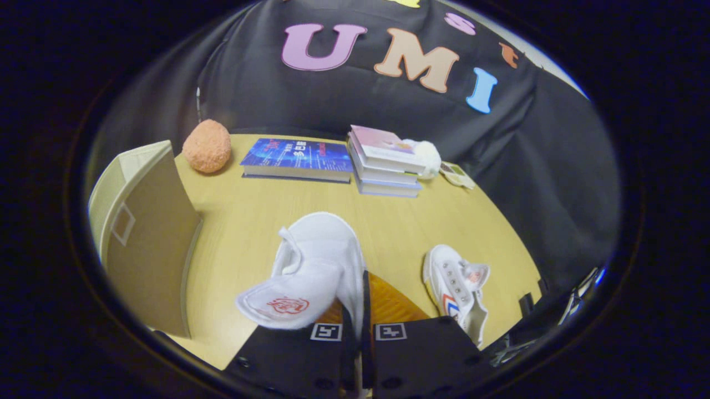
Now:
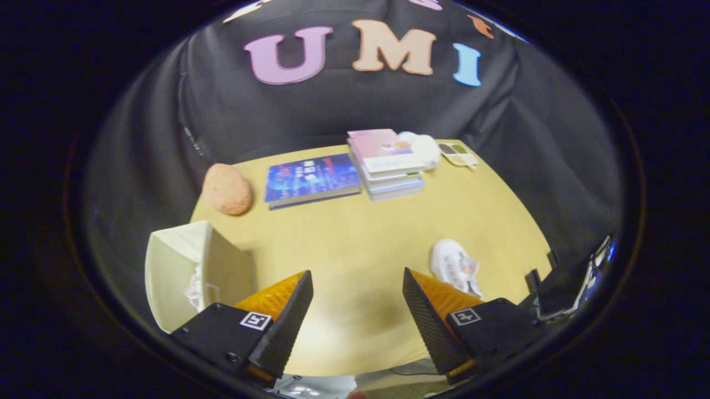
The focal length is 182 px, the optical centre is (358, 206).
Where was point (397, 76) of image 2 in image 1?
[412, 87]
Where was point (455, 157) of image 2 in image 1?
[453, 175]
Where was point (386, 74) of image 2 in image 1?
[402, 83]
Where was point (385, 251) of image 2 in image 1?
[367, 247]
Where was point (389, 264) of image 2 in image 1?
[369, 261]
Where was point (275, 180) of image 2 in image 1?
[260, 149]
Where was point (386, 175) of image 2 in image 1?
[382, 166]
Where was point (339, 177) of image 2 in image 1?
[330, 160]
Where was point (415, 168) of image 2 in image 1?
[415, 166]
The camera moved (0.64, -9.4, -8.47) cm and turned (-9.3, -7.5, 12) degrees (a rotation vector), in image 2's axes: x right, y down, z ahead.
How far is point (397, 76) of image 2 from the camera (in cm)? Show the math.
Match in image 1: (412, 87)
Lens distortion: too large to triangulate
Estimated depth ~ 55.2 cm
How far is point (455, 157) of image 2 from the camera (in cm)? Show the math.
Match in image 1: (453, 175)
Lens distortion: too large to triangulate
Estimated depth ~ 64.6 cm
